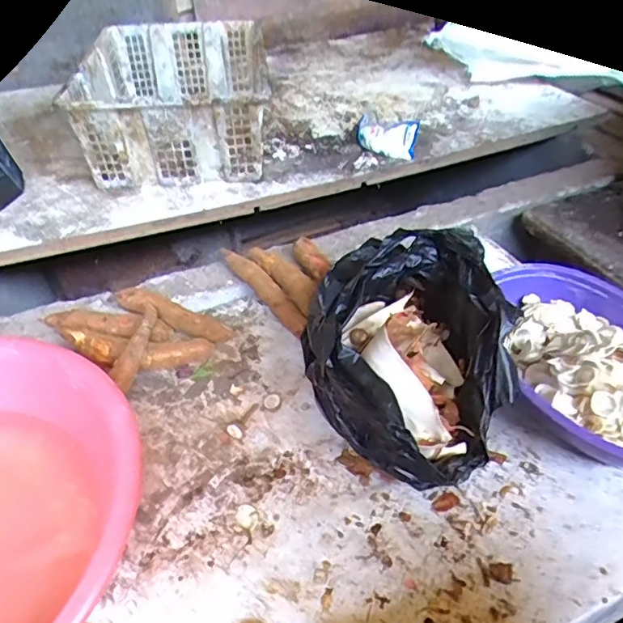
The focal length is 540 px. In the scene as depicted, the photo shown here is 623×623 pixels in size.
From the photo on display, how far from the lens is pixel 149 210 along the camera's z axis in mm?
916

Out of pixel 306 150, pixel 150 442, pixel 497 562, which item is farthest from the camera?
pixel 306 150

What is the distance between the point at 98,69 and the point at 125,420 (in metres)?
0.83

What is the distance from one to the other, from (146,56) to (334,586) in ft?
3.85

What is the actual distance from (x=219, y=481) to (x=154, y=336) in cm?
22.5

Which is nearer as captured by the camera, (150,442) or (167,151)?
(150,442)

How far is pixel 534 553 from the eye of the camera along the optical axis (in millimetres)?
504

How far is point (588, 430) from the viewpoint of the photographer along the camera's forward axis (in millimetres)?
524

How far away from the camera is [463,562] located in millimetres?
499

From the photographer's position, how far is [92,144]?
2.975 feet

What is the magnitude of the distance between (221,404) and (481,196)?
2.062 feet

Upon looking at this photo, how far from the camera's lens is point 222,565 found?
0.50m

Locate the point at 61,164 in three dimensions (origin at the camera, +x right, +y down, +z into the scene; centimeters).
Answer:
(-48.6, -28.5, 104.7)

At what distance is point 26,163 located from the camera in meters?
1.05

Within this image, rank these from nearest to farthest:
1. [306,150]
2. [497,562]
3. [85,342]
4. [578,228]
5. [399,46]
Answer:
[497,562], [85,342], [578,228], [306,150], [399,46]

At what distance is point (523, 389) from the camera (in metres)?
0.55

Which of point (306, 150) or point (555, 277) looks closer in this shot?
point (555, 277)

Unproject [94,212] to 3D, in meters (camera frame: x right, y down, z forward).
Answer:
(-0.366, -0.167, 0.909)

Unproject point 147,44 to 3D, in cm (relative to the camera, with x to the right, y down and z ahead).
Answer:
(-36.8, -60.1, 121.2)

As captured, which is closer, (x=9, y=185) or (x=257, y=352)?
(x=257, y=352)

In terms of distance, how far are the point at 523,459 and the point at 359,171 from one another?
2.002 ft

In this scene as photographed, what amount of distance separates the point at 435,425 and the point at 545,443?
13.6cm

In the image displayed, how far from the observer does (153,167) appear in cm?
94.9
